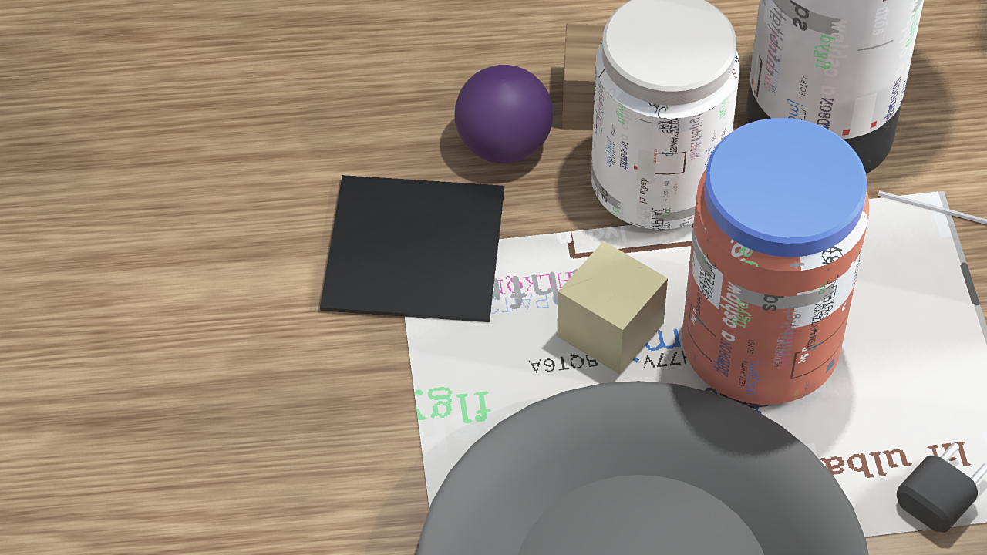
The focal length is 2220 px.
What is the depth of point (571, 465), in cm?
115.7
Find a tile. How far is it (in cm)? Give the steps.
Location: (414, 248)
Endpoints: (330, 242), (497, 253)
Size in pixels = √((497 - 330)² + (253 - 242)²) = 167 px
Real size ≈ 9.4 cm
Distance from the camera = focal length × real size / size in pixels = 2220 × 9.4 / 167 = 125.0 cm
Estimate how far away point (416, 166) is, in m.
1.29
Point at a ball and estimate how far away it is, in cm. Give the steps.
Location: (503, 113)
Endpoints: (503, 65), (503, 163)
Size in pixels = 163 - 65 = 98 px
Real size ≈ 5.5 cm
Distance from the camera = focal length × real size / size in pixels = 2220 × 5.5 / 98 = 124.6 cm
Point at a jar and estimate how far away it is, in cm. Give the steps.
Location: (661, 107)
Endpoints: (594, 111), (733, 117)
Size in pixels = √((733 - 594)² + (117 - 111)²) = 139 px
Real size ≈ 7.5 cm
Distance from the camera = focal length × real size / size in pixels = 2220 × 7.5 / 139 = 119.8 cm
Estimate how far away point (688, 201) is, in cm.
123.5
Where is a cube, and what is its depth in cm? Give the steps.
Location: (611, 307)
Endpoints: (584, 351), (638, 261)
Size in pixels = √((638 - 584)² + (351 - 261)²) = 105 px
Real size ≈ 5.8 cm
Distance from the camera = focal length × real size / size in pixels = 2220 × 5.8 / 105 = 122.6 cm
